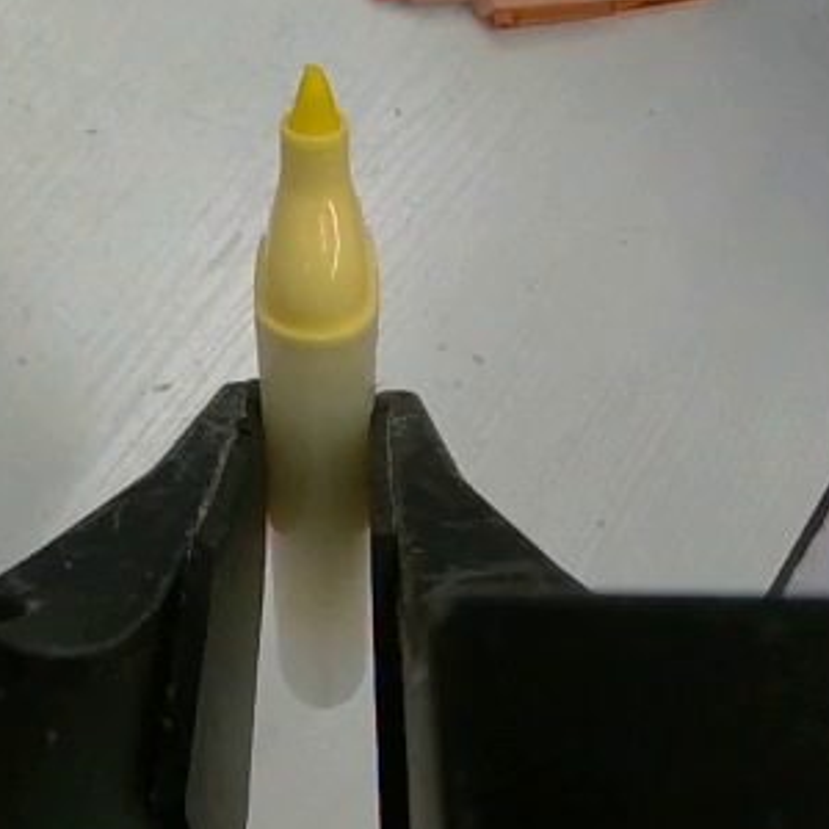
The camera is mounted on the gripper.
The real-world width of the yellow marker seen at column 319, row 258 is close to 1.3 cm.
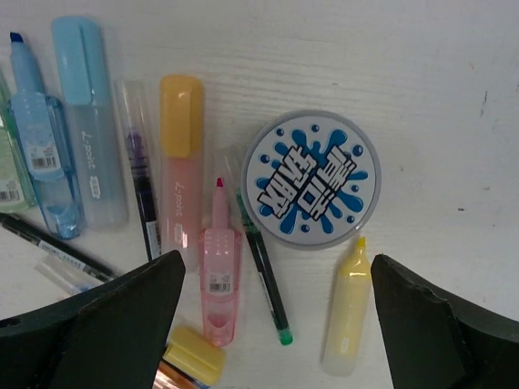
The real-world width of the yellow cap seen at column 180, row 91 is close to 2.4 cm.
